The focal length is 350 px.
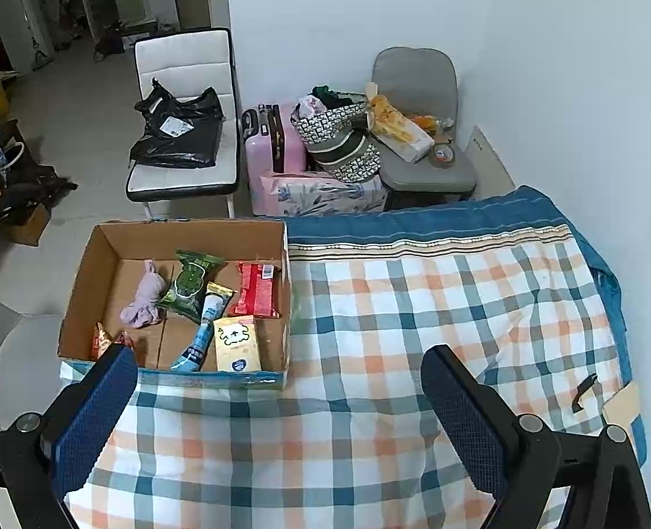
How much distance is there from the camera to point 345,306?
0.603 meters

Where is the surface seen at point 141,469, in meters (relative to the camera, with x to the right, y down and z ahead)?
(-0.254, 0.306, 0.400)

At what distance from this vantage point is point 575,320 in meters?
0.601

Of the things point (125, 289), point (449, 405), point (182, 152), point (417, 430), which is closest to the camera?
point (449, 405)

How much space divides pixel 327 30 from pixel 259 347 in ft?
3.906

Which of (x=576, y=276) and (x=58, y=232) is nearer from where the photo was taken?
(x=576, y=276)

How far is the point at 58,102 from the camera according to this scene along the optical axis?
2.252 meters

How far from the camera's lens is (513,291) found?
2.028 feet

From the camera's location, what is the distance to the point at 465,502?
1.411 ft

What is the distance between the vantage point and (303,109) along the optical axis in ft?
4.051

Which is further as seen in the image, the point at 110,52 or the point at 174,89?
the point at 110,52

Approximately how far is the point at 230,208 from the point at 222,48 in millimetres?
638

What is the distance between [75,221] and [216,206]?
80.7 cm

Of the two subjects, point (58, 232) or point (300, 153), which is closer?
point (300, 153)

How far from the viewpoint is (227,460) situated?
1.410 feet

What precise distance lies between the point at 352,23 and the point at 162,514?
4.960 feet

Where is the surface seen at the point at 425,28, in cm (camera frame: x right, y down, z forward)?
(43.0, -91.8, 113.6)

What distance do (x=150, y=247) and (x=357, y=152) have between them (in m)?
0.902

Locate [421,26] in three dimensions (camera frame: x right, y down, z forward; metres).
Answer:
(0.412, -0.922, 1.127)

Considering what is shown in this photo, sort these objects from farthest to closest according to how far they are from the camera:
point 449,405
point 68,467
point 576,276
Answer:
point 576,276 > point 449,405 > point 68,467

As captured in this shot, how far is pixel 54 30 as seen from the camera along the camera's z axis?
2.789m

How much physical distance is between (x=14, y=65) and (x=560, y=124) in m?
5.159

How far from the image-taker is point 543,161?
0.913 m
